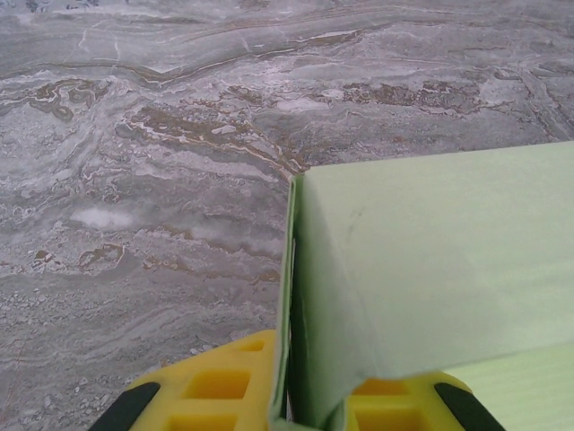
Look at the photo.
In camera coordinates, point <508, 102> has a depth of 0.290 m.
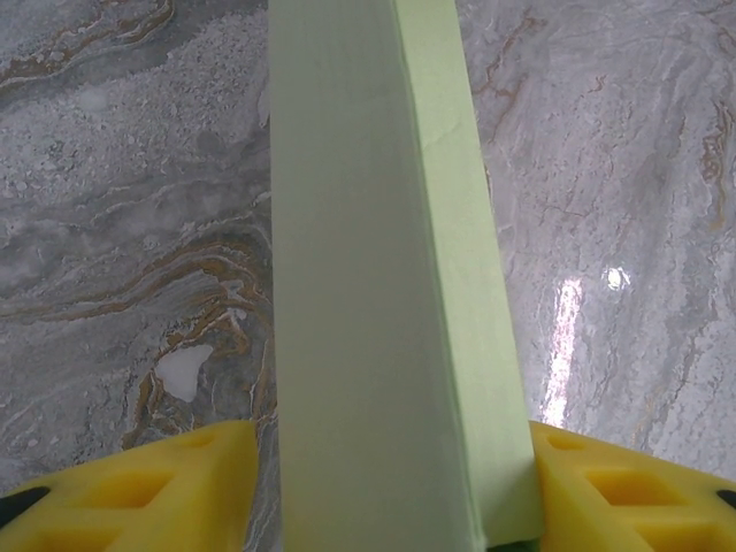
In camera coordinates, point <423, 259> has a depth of 0.076 m.
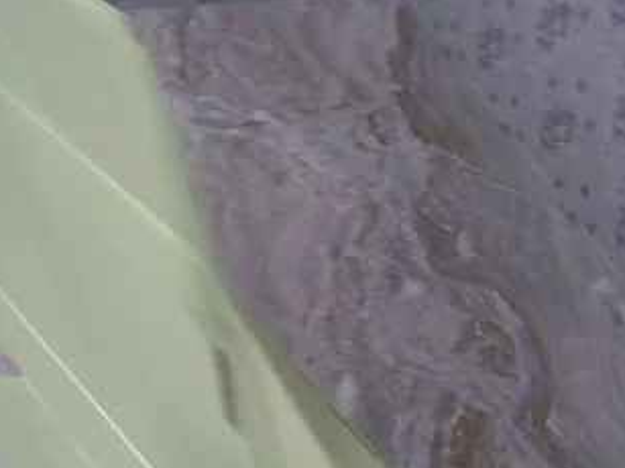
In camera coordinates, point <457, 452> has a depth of 0.509 m.
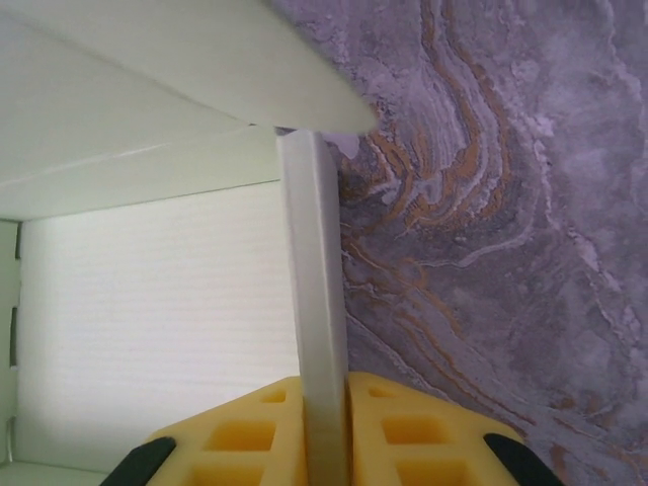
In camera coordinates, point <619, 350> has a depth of 0.092 m.
